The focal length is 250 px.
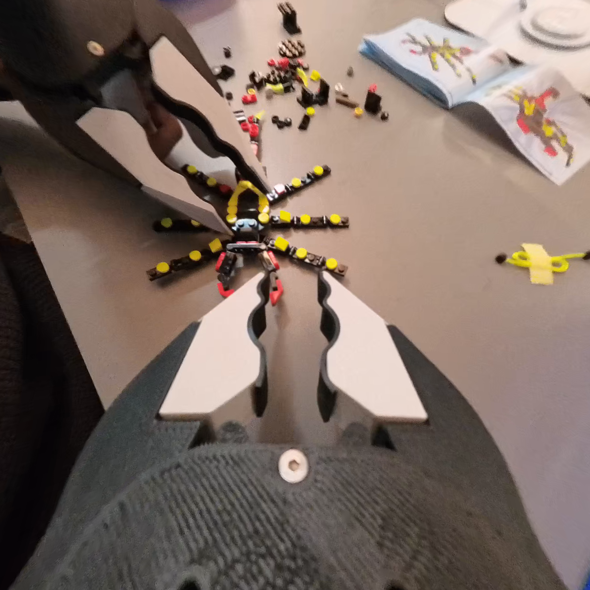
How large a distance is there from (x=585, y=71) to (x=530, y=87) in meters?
0.103

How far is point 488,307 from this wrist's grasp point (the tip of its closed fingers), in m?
0.146

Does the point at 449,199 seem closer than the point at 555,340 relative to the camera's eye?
No

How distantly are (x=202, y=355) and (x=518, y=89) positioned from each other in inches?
14.32

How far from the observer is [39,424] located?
0.490ft

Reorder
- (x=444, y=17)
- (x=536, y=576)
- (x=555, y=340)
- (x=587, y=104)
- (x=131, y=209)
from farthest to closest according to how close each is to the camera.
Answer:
(x=444, y=17) → (x=587, y=104) → (x=131, y=209) → (x=555, y=340) → (x=536, y=576)

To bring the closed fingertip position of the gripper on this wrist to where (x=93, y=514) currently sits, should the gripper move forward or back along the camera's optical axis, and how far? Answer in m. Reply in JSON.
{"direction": "back", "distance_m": 0.106}

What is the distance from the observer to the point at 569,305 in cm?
18.1

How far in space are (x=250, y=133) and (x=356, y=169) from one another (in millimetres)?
109

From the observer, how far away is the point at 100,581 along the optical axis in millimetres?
37

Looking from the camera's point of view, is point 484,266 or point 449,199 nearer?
point 484,266

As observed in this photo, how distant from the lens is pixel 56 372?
0.551 feet

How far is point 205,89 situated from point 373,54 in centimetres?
24.7

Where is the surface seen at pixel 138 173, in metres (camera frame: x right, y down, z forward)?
(-0.094, -0.073, 0.149)

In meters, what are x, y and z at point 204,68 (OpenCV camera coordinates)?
(-0.056, -0.140, 0.153)

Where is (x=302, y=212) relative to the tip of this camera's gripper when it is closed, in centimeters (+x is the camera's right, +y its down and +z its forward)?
(0.7, -5.6, 6.0)

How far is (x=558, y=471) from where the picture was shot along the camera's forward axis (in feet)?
0.477

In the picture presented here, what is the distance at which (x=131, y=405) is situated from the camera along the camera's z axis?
0.213ft

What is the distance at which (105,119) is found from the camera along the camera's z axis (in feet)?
0.455

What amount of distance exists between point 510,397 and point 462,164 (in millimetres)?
201

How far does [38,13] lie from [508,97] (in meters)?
0.349

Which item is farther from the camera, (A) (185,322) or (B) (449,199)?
(B) (449,199)

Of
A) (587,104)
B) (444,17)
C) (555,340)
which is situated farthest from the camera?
(444,17)

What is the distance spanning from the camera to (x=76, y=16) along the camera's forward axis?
0.406ft

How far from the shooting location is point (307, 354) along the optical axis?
0.170 m

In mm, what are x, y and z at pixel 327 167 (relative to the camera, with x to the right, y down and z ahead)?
(29, -114, 223)

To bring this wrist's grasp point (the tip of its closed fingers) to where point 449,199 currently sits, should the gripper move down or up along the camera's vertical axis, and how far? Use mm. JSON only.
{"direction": "up", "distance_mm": 69}
